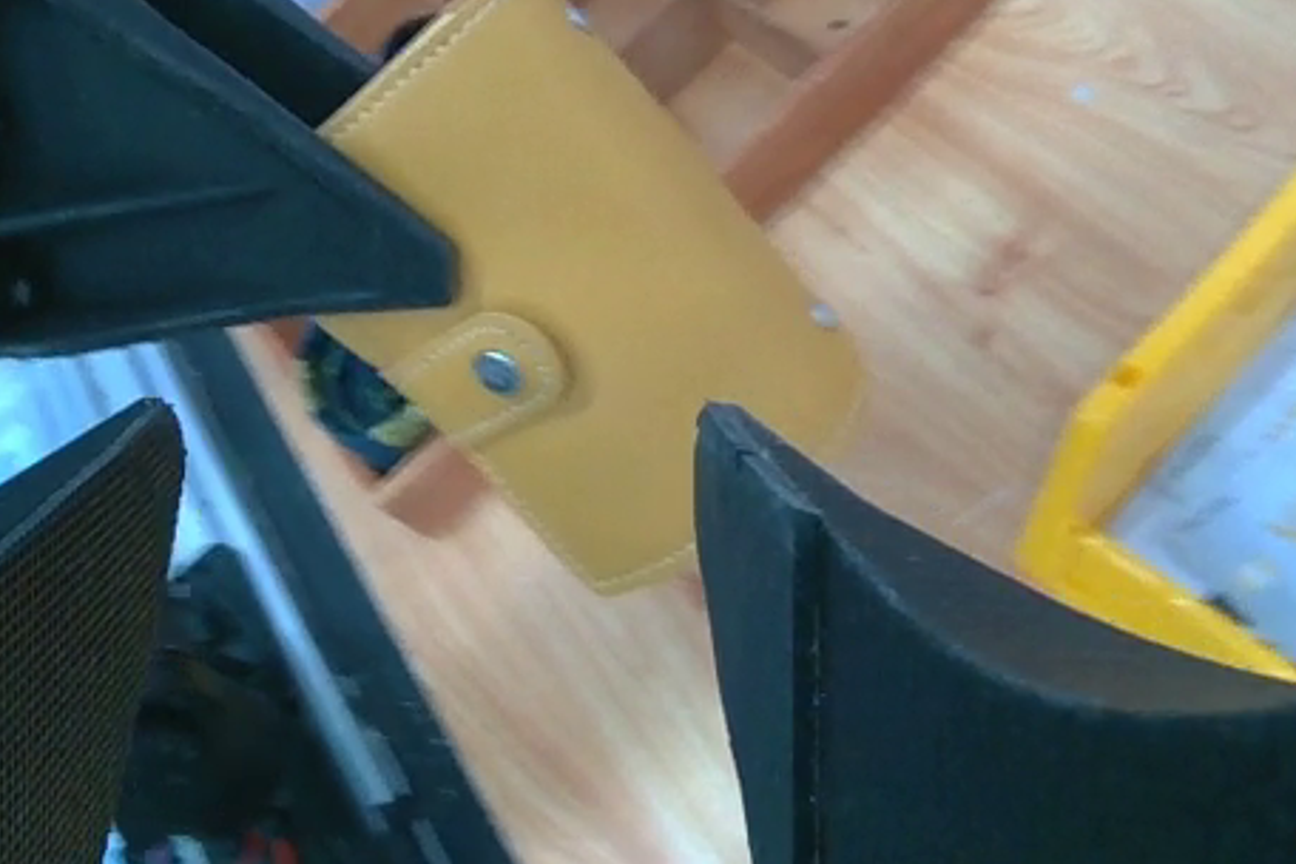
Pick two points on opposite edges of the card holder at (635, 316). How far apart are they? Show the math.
Real size ≈ 6.8 cm
Edges: (427, 415), (712, 166)
Size in pixels = √((712 - 427)² + (415 - 166)²) = 378 px
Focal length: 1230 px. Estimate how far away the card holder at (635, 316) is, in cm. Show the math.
Distance = focal length · real size / size in pixels = 1230 · 6.8 / 378 = 22.1 cm
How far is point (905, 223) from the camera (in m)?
0.494
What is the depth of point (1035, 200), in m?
0.473
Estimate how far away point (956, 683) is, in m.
0.068
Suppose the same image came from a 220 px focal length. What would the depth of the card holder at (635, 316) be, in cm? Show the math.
Distance = focal length · real size / size in pixels = 220 · 6.8 / 378 = 4.0 cm
